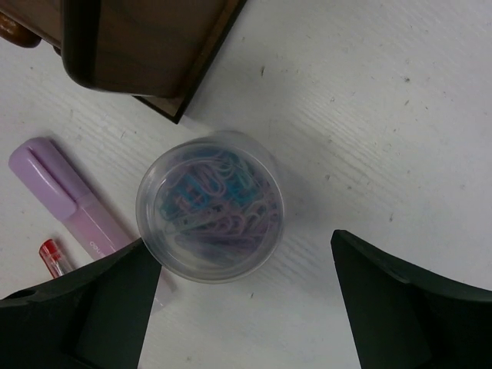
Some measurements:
Q1. The gripper must shift which way to line up with the pink highlighter at pixel (36, 161), left or right? Return JSON.
A1. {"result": "left"}

Q2. Camera-to-pink highlighter at pixel (36, 161) range (cm)? Return JSON.
A2. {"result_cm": 15.3}

